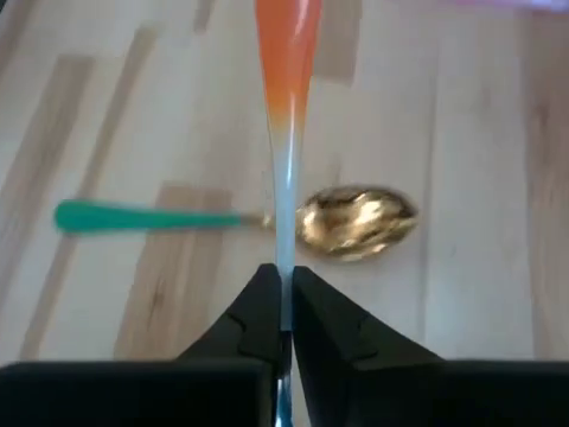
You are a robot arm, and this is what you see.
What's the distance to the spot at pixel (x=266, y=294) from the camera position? approx. 8.4 cm
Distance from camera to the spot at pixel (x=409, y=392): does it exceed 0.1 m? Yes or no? no
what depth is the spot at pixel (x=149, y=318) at approx. 17.0 cm
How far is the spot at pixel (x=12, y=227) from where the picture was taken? approx. 18.5 cm
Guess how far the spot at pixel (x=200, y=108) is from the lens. approx. 20.9 cm
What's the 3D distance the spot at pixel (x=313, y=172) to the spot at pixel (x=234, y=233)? approx. 5.0 cm
